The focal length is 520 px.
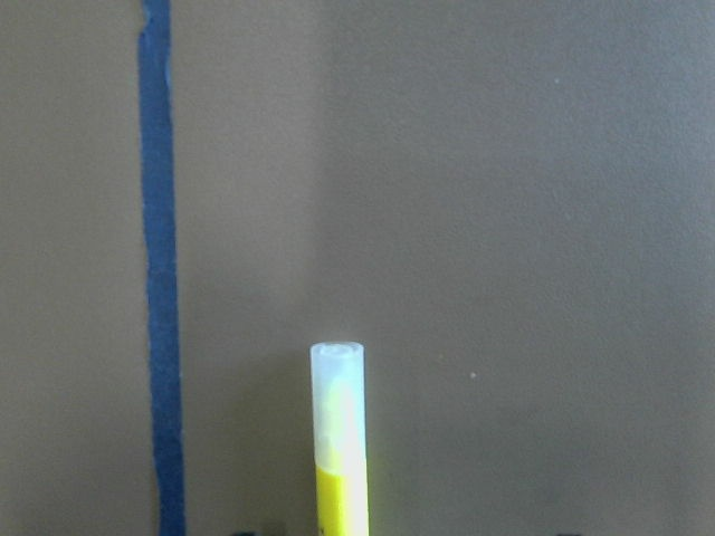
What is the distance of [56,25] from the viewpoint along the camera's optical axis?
0.153 m

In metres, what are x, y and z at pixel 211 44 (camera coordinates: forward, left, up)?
(0.152, 0.043, 0.065)

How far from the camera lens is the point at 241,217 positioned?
0.518ft

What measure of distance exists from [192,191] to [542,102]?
0.107m

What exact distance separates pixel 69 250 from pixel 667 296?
184 millimetres

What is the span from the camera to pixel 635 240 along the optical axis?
15.4 cm

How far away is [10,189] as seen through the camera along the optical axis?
0.160 metres

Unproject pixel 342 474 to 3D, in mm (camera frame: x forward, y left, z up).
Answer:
(157, 5, -63)

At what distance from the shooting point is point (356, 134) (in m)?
0.153

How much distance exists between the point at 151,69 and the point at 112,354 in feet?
0.293

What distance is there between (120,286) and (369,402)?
0.087 metres

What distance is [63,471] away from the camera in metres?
0.172

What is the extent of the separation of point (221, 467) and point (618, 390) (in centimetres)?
12.9

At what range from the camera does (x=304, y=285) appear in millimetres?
160

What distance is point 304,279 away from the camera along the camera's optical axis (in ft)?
0.524

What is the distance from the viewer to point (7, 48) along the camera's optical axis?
0.506ft

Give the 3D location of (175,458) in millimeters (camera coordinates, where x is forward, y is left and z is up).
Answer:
(169, 60, -63)

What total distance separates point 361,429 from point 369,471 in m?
0.017
